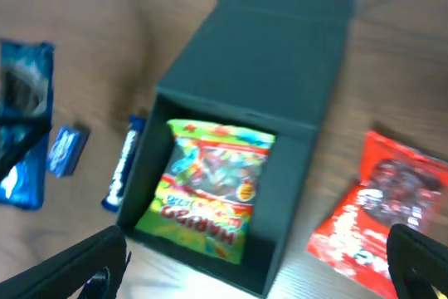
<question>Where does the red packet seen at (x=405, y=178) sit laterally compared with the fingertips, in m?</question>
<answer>It comes to 0.166 m to the right.</answer>
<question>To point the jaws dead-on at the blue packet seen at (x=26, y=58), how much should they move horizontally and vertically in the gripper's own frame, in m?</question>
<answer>It's 0.223 m to the left and 0.042 m up in the gripper's frame.</answer>
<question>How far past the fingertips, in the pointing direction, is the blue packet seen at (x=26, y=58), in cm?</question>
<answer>20.1 cm forward.</answer>
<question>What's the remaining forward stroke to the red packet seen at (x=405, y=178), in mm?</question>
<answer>182 mm more.</answer>
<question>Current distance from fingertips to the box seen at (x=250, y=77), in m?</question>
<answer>I estimate 0.255 m.</answer>
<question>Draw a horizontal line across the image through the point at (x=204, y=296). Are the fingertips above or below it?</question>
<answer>The fingertips appear above the point at (x=204, y=296) in the image.</answer>
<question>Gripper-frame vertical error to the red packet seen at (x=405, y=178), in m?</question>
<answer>In the end effector's frame, the vertical correction needed to align with the red packet seen at (x=405, y=178) is 0.080 m down.</answer>
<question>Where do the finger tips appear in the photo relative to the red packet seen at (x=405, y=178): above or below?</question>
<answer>In the photo, the finger tips are below the red packet seen at (x=405, y=178).</answer>
